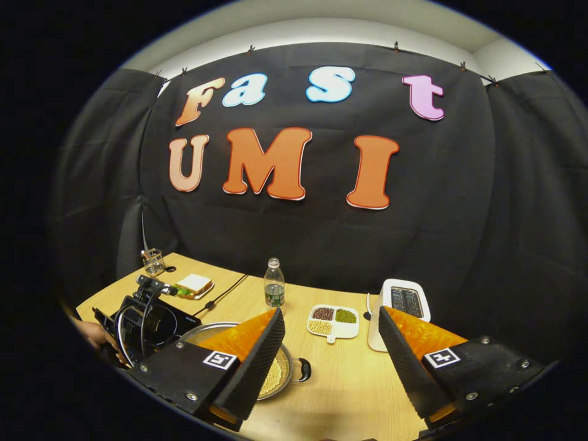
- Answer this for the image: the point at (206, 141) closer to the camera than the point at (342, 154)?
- No.
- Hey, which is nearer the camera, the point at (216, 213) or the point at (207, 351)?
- the point at (207, 351)
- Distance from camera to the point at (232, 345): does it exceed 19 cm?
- No.
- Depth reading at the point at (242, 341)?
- 9.2 cm from the camera.
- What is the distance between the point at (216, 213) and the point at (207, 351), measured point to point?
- 81.9 cm or so.
